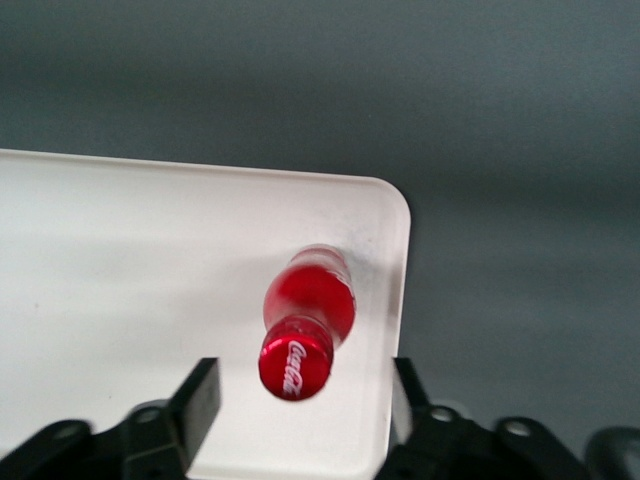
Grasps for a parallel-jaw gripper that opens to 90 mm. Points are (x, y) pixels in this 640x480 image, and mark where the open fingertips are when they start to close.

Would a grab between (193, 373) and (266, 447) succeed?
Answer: No

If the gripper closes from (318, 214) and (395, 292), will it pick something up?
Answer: No

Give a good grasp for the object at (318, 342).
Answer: [[245, 317], [359, 331]]

